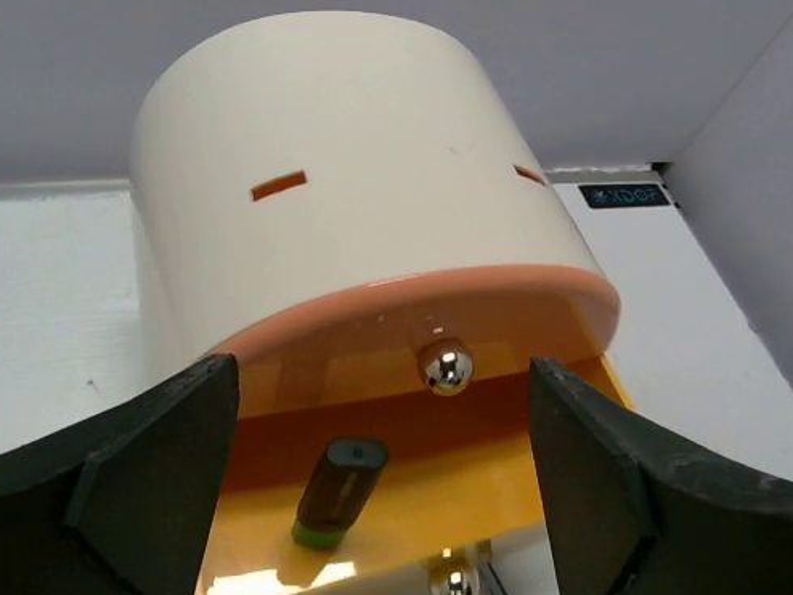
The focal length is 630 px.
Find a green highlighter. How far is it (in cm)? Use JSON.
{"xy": [347, 470], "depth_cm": 23.0}
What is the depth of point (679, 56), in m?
0.611
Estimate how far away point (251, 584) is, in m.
0.288
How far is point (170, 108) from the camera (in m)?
0.299
